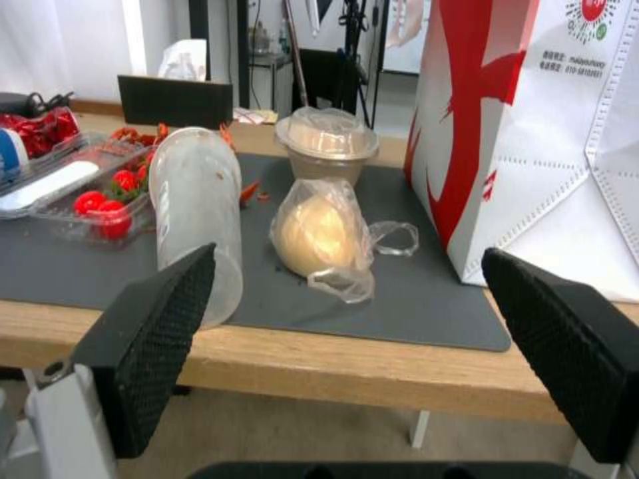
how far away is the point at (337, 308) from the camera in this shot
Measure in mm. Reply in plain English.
The point at (337, 308) lies at roughly 271 millimetres from the camera.
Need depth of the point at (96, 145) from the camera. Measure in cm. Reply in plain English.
From where the picture was taken, the point at (96, 145) is about 49.5 centimetres away.
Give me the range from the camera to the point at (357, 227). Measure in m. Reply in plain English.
Looking through the camera, the point at (357, 227) is about 0.313 metres away.
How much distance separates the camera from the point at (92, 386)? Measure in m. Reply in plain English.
The point at (92, 386) appears at a camera distance of 0.071 metres.
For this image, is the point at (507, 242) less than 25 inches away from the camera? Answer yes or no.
Yes.
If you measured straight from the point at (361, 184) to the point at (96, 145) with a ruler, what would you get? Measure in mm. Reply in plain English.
The direct distance between the point at (361, 184) and the point at (96, 145) works out to 415 millimetres.
